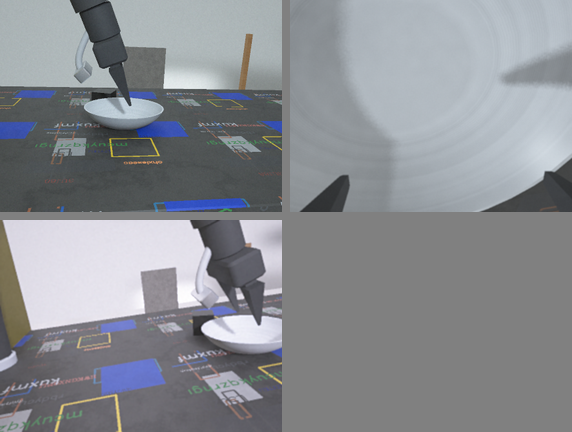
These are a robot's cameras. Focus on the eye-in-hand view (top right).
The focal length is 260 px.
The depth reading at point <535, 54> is 11.5 centimetres.
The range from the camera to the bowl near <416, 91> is 13.1 centimetres.
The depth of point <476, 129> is 15.1 centimetres.
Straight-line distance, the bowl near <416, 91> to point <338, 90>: 3.7 centimetres.
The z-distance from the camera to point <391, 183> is 15.8 centimetres.
